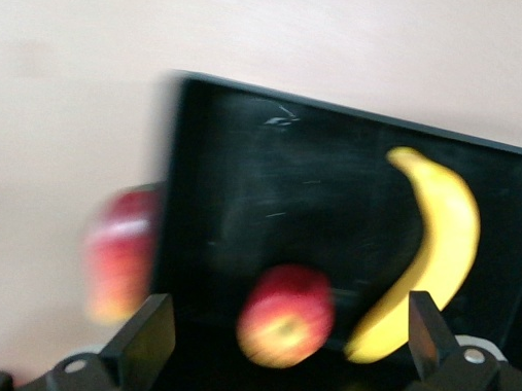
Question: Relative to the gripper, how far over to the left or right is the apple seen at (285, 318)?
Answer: 1.5cm left

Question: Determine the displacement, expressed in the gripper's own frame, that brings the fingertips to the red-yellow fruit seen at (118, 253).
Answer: 14.6cm left, 3.1cm down, 14.4cm forward

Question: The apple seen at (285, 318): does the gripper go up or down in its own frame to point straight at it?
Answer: down

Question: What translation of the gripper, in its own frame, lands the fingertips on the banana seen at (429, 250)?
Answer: 10.4cm right, 3.7cm down, 16.9cm forward

